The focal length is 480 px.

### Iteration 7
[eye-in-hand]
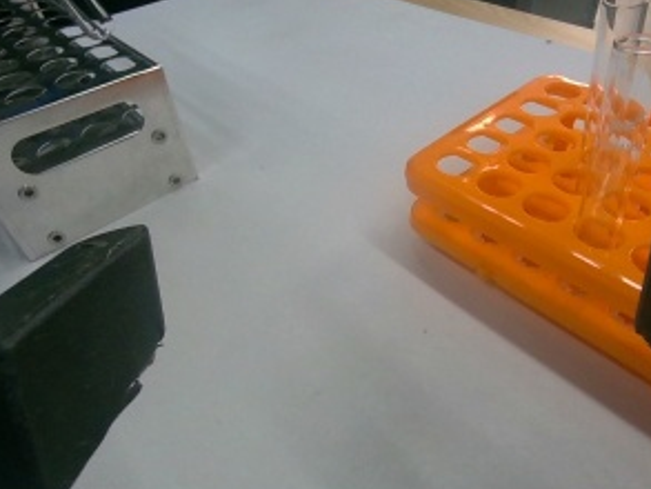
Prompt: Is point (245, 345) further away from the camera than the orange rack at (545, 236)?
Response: yes

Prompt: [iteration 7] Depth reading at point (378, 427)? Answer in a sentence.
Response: That's 179 mm.


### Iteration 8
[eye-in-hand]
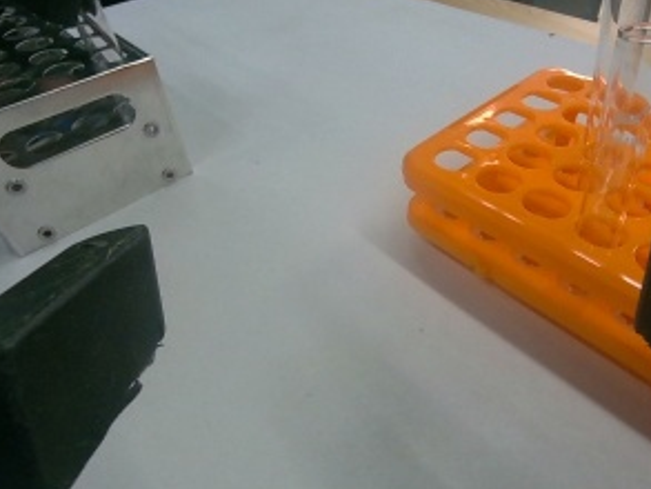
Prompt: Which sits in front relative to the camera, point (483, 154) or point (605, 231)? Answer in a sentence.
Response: Pretty sure it's point (605, 231).

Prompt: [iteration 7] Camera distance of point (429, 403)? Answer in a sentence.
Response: That's 183 mm.

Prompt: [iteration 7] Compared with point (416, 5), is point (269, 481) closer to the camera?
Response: yes


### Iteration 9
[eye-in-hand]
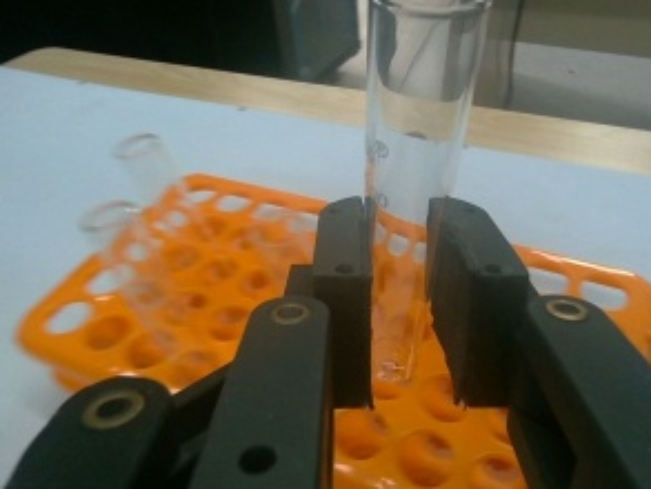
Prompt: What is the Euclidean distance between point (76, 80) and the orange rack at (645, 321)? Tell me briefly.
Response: Estimated: 552 mm.

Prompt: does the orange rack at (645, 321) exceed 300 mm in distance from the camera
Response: no

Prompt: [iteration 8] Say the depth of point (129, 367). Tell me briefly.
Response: About 76 mm.

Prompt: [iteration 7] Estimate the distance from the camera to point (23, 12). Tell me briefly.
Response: Estimated at 335 mm.


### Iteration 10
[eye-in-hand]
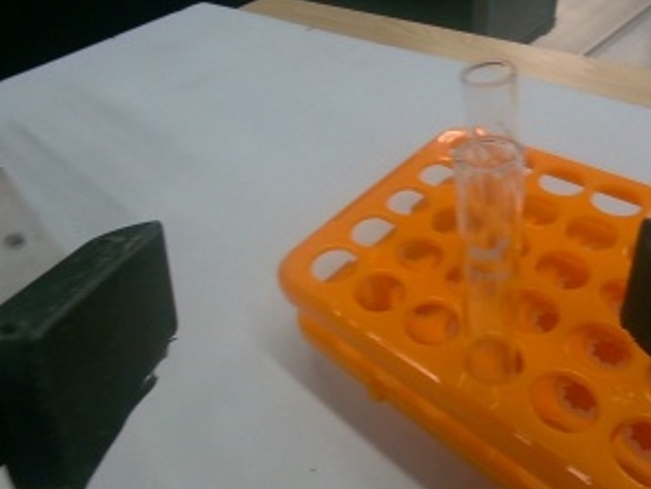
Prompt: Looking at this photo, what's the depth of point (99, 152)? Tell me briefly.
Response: Approximately 373 mm.


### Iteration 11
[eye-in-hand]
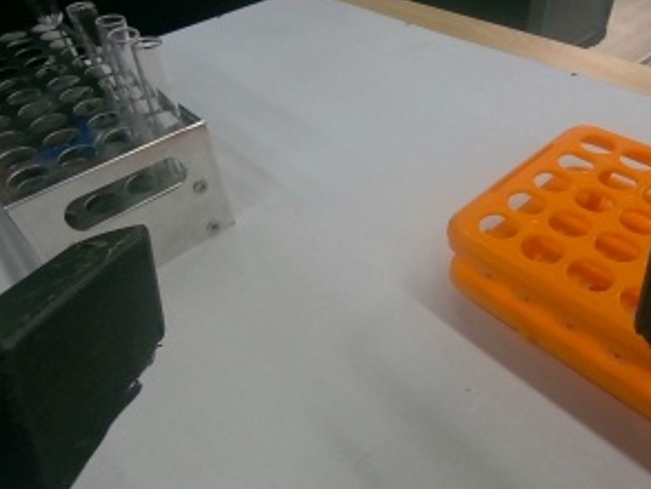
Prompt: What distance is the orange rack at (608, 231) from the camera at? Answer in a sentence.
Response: That's 203 mm.

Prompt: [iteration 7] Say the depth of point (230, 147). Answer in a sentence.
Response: I'd say 331 mm.


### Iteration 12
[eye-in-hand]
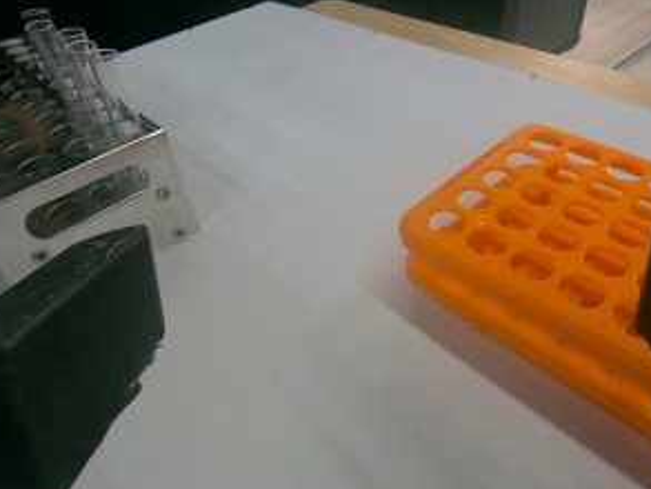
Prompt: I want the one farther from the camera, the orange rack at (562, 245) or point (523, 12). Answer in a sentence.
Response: My answer is point (523, 12).

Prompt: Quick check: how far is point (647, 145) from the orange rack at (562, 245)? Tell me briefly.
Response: ~190 mm

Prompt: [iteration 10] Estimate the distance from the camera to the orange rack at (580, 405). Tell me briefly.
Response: Around 130 mm.

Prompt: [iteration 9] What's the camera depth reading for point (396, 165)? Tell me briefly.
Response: Roughly 73 mm from the viewpoint.

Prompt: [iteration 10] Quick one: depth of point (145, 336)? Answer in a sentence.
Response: Point (145, 336) sits about 79 mm away.

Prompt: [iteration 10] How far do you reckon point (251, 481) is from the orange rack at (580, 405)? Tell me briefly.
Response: About 116 mm.

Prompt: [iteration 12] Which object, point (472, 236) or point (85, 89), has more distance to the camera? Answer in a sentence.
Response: Point (85, 89), it's more distant.

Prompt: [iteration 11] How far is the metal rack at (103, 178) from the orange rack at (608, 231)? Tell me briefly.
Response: 237 mm or so.

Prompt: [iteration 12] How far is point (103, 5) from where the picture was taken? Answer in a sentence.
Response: Point (103, 5) sits about 803 mm away.

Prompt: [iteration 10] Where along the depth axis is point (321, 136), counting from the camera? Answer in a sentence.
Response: Its depth is about 342 mm.

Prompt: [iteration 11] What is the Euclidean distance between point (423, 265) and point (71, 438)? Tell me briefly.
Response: Somewhere around 222 mm.

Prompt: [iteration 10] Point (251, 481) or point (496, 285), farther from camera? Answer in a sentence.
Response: I think point (251, 481).

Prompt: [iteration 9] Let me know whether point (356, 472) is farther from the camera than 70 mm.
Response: yes

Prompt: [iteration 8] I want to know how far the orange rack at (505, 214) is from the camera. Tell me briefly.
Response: Somewhere near 179 mm.

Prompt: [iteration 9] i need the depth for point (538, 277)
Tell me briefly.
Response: Maybe 205 mm.

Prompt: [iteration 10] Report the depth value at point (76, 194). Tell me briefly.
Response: Roughly 336 mm from the viewpoint.

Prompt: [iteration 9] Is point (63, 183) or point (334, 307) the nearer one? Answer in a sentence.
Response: Point (334, 307) is nearer.

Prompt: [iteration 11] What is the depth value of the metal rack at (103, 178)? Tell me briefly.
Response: 244 mm or so.

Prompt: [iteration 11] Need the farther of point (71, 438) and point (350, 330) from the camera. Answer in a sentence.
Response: Point (350, 330) is the more distant one.

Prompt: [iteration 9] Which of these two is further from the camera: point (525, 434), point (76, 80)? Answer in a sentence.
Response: Point (76, 80) is more distant.

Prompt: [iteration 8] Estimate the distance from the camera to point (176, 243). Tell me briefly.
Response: Roughly 258 mm.

